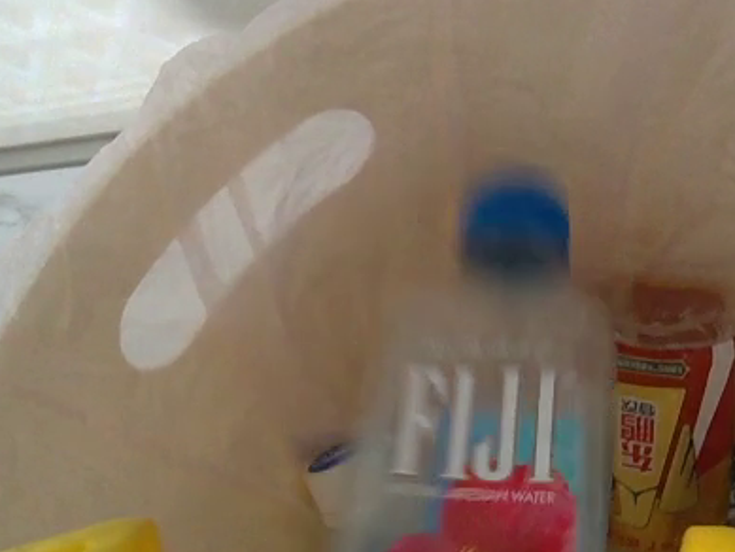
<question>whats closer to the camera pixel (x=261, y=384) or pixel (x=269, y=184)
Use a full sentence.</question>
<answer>Between pixel (x=261, y=384) and pixel (x=269, y=184), the one closer to the camera is pixel (x=269, y=184).</answer>
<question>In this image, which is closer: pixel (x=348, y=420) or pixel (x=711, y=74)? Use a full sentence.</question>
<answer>Of pixel (x=348, y=420) and pixel (x=711, y=74), nearest the camera position is pixel (x=711, y=74).</answer>
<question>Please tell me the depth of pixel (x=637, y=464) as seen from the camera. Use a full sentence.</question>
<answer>The scene depth at pixel (x=637, y=464) is 25.6 cm.</answer>
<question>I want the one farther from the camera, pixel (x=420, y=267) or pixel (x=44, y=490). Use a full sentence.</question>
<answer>Of pixel (x=420, y=267) and pixel (x=44, y=490), the more remote from the camera is pixel (x=420, y=267).</answer>
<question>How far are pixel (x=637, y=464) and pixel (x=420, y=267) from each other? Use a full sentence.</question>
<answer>The actual distance between pixel (x=637, y=464) and pixel (x=420, y=267) is close to 10.4 cm.</answer>
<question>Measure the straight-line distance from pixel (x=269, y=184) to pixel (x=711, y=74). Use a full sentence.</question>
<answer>Pixel (x=269, y=184) and pixel (x=711, y=74) sit about 11.8 cm from each other.</answer>
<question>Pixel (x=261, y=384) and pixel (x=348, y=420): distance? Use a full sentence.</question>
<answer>Taking depth into account, pixel (x=261, y=384) and pixel (x=348, y=420) are 6.2 cm apart.</answer>
